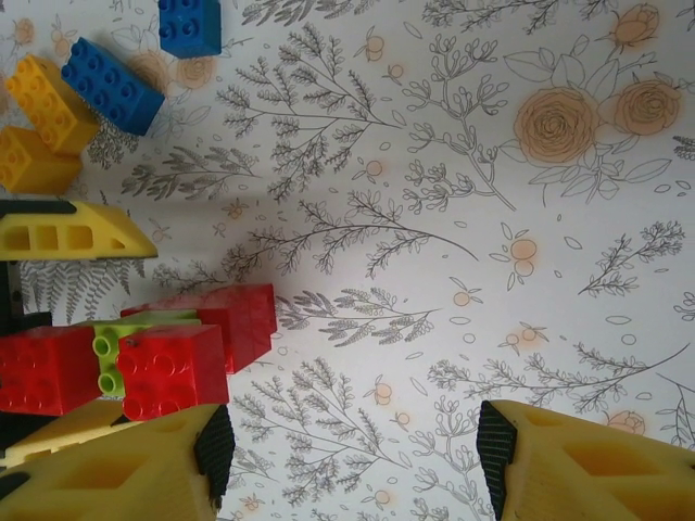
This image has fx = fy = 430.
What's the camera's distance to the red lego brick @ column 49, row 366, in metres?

Roughly 0.169 metres.

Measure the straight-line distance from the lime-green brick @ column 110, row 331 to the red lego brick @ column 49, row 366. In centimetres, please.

It comes to 2.6 centimetres.

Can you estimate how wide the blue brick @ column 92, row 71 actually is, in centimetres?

Probably around 3.3 centimetres.

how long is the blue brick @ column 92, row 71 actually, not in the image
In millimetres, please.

Around 66 millimetres long.

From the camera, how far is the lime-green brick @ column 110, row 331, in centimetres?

Depth: 17.5 centimetres.

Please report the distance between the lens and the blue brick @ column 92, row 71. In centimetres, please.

27.0 centimetres, roughly.

